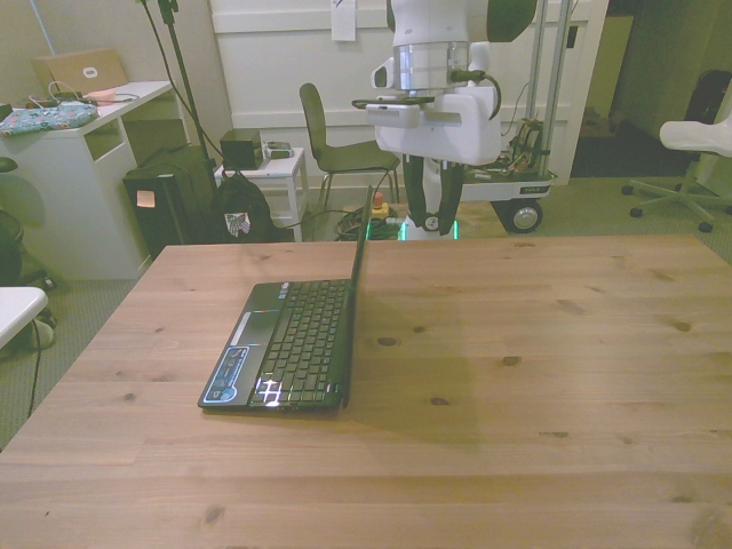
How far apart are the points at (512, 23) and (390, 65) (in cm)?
15.7
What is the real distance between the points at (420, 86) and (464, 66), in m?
0.056
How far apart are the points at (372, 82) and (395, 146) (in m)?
0.085
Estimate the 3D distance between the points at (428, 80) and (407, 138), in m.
0.088
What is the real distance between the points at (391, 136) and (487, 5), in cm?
18.5
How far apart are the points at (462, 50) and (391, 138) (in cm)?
14.4
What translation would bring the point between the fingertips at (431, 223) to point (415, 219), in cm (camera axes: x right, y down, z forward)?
-2.0, -0.8, 1.8
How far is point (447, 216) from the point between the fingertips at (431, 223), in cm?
4.3
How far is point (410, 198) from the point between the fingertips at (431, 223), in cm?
4.6
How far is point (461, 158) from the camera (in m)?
0.500
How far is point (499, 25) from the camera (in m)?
0.542
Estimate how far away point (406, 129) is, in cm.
56.7
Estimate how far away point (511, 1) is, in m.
0.518
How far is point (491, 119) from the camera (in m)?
0.472
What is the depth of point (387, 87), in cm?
55.2
